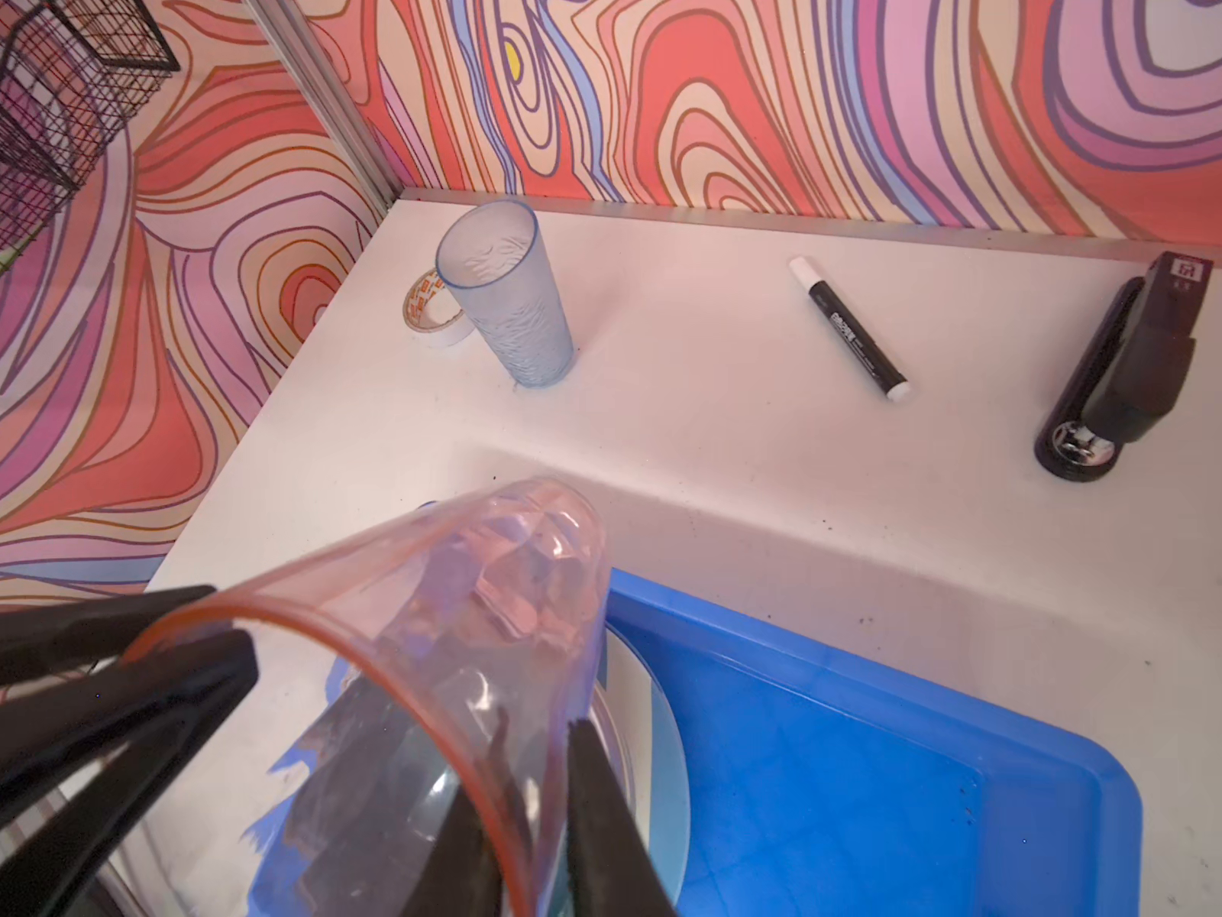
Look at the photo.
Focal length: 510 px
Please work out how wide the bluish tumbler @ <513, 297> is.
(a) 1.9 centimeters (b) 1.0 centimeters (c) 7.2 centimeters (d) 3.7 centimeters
(c)
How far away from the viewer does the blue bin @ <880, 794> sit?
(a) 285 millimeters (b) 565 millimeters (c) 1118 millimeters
(a)
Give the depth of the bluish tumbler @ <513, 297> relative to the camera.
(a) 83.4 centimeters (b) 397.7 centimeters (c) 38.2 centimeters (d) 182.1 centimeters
(c)
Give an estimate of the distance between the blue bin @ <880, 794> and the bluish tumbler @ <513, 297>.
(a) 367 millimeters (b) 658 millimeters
(a)
